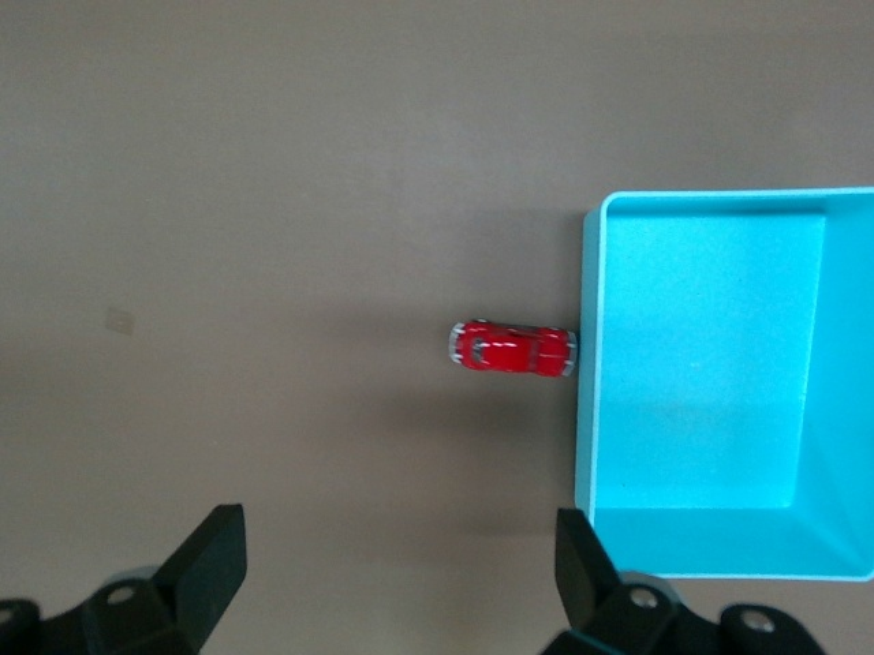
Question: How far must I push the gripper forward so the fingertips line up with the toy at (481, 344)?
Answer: 316 millimetres

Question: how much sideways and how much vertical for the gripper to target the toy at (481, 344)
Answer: 51 millimetres to the right; 10 millimetres up

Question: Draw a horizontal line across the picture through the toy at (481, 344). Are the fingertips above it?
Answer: no

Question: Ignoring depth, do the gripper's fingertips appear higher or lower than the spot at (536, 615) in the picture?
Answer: higher

